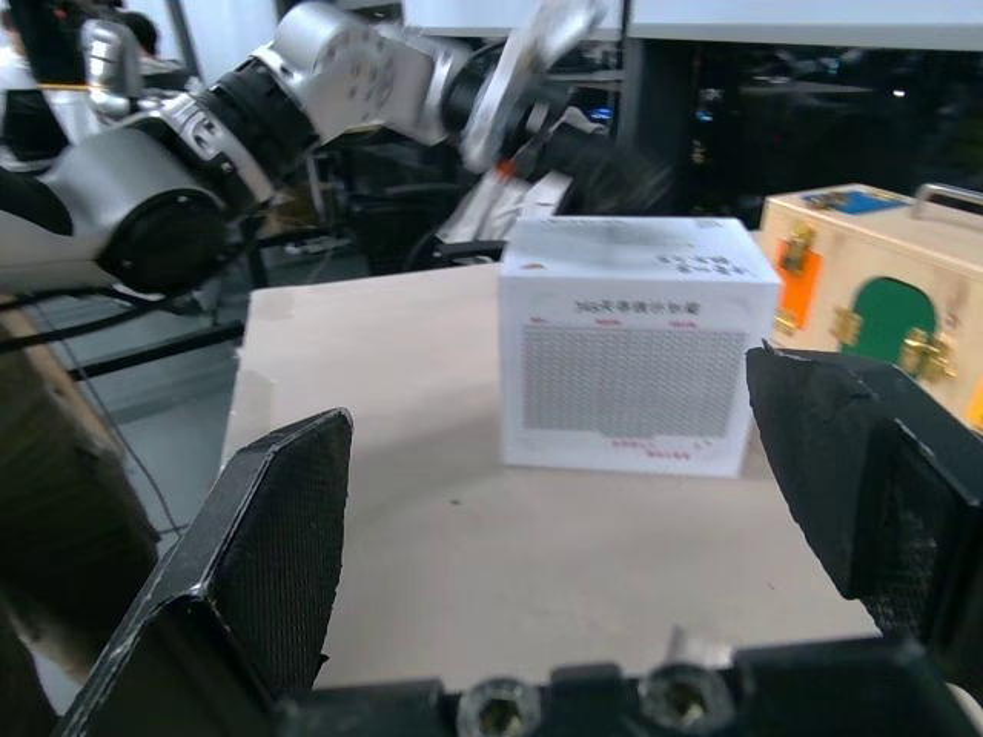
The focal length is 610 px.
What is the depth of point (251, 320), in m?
0.60
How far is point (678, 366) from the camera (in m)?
0.36
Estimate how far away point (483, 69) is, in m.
0.37
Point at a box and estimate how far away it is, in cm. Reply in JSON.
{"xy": [633, 318], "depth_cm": 36.0}
